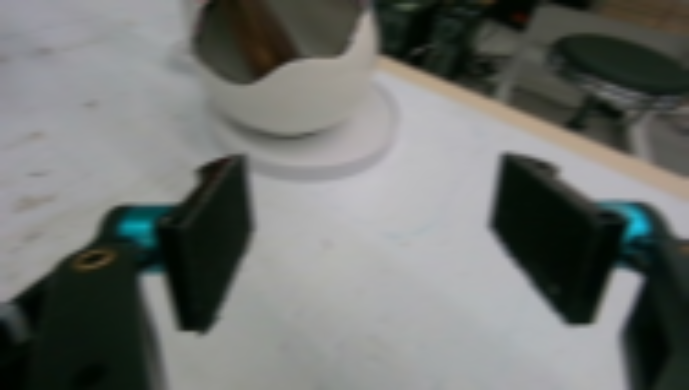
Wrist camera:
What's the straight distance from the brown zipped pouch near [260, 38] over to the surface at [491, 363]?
26.8 centimeters

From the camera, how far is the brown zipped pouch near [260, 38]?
27.2 centimeters

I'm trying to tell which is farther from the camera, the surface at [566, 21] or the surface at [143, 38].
the surface at [566, 21]

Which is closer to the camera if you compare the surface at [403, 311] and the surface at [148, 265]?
the surface at [148, 265]

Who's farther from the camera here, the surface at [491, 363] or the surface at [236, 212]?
the surface at [491, 363]

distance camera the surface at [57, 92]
31.1 centimeters

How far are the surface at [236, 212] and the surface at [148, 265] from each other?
2.8 centimeters

